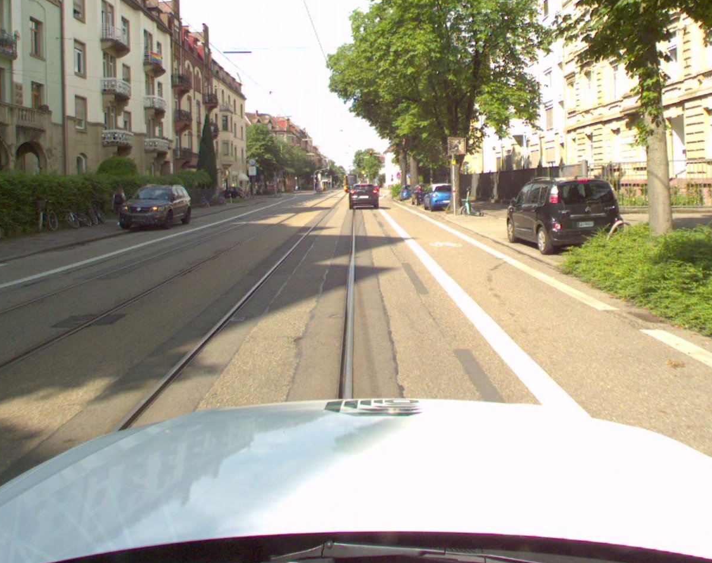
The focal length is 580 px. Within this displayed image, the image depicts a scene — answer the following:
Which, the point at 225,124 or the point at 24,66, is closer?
the point at 24,66

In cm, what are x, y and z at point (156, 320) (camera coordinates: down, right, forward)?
(43, -234, 696)

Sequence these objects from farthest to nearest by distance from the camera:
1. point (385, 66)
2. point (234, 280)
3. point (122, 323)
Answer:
point (385, 66), point (234, 280), point (122, 323)

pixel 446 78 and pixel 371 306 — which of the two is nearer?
pixel 371 306

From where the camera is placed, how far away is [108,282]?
386 inches

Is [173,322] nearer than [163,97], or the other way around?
[173,322]

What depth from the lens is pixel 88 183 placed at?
23.6 m

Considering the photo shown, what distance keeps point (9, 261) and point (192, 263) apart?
5805 mm

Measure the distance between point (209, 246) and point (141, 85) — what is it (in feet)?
116

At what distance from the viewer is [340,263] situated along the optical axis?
37.4ft

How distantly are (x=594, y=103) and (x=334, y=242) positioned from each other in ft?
83.7

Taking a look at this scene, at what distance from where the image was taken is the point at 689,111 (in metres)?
23.9

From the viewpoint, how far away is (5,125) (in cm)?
2449

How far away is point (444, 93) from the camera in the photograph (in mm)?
25251

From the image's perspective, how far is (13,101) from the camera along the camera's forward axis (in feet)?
89.6

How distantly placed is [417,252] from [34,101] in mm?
28026

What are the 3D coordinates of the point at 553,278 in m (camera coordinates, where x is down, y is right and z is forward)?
(-0.07, 3.26, 9.59)

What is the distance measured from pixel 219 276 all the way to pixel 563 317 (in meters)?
5.80

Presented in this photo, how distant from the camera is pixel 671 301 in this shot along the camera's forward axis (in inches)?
277

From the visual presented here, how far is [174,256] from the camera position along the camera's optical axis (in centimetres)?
1329

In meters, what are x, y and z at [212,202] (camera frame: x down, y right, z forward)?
(-6.23, -11.34, 45.25)

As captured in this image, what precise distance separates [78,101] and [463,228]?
92.1ft

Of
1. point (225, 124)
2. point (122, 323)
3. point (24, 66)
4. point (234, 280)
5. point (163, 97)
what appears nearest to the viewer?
point (122, 323)
